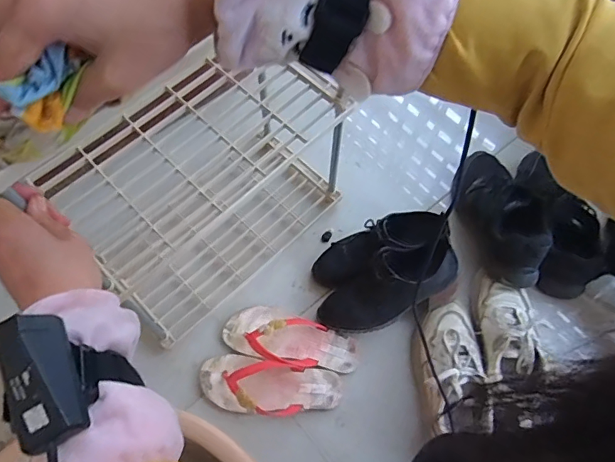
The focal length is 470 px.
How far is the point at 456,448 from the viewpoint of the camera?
481 mm

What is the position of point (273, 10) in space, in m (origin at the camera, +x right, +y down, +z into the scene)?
(-0.017, -0.113, 0.243)

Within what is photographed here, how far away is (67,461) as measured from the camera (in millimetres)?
253

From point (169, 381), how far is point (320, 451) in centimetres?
26.4

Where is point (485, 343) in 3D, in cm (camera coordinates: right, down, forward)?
(28.6, 18.1, 76.1)

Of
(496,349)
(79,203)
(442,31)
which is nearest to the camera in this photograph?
(442,31)

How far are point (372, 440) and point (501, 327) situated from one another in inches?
10.62

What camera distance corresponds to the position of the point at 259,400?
2.421 feet

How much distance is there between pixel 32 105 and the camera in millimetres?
277

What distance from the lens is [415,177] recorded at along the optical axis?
905 millimetres

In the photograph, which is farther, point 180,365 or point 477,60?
point 180,365

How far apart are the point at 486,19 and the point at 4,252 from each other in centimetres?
34.7

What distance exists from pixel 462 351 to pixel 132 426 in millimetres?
592

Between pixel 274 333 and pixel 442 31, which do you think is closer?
pixel 442 31

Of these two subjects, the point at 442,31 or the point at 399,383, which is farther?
the point at 399,383

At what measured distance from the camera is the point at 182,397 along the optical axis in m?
0.755

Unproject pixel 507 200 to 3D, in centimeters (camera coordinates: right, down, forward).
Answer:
(33.4, -5.1, 79.3)

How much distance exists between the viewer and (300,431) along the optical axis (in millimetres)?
752

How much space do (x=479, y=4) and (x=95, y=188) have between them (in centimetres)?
52.9

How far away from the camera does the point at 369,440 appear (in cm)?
74.9

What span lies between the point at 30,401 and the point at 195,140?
45.6cm

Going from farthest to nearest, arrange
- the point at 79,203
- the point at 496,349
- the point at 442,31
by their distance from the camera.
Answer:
the point at 496,349
the point at 79,203
the point at 442,31

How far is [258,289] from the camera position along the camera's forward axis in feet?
2.796
